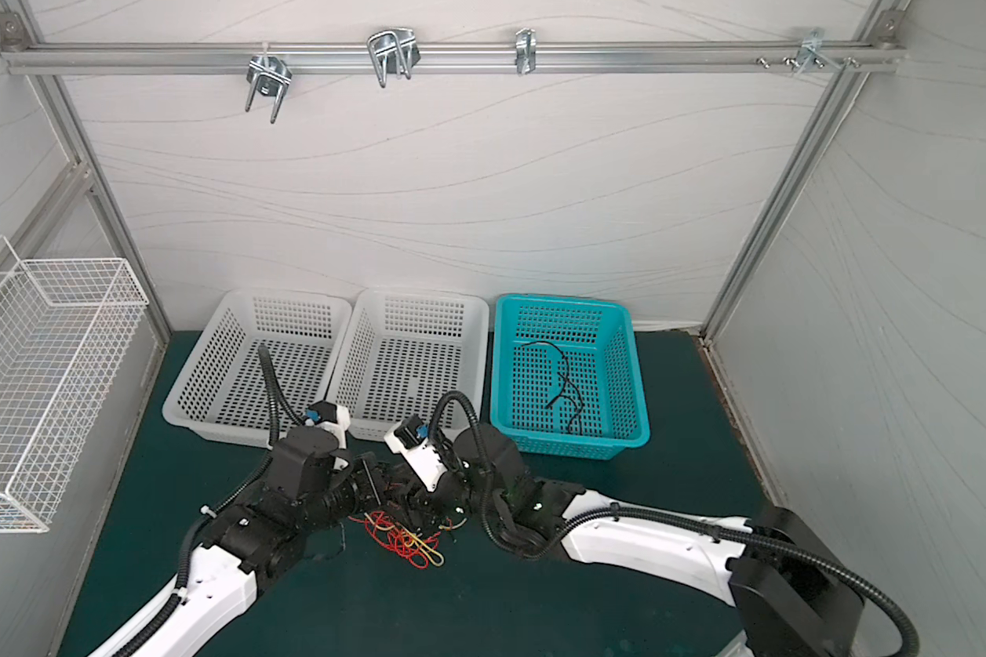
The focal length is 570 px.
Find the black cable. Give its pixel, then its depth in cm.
(568, 381), 115.9 cm
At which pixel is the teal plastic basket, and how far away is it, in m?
(569, 374), 1.166 m
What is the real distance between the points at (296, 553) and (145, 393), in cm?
77.1
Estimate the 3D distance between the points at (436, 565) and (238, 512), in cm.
38.0
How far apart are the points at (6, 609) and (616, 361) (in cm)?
107.0
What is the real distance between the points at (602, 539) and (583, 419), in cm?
55.7
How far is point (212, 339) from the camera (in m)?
1.108
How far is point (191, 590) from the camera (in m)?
0.508
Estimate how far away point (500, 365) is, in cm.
105.3
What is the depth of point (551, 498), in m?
0.647
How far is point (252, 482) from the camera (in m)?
0.607
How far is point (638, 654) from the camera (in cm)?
82.7
